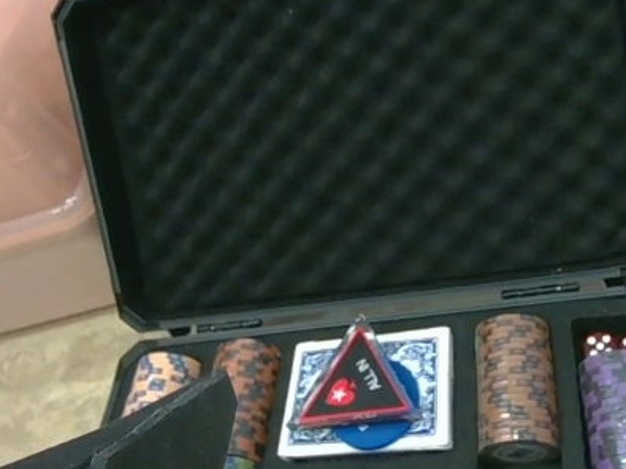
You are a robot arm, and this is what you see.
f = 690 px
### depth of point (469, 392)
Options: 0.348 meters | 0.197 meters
0.348 meters

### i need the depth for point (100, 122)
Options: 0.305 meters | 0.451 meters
0.451 meters

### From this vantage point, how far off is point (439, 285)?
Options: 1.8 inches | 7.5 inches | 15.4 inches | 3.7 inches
15.4 inches

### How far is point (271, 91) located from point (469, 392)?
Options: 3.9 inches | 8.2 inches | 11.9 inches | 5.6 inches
8.2 inches

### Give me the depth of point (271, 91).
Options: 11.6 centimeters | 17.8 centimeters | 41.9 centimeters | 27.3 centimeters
41.9 centimeters

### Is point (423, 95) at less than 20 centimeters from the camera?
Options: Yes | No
No

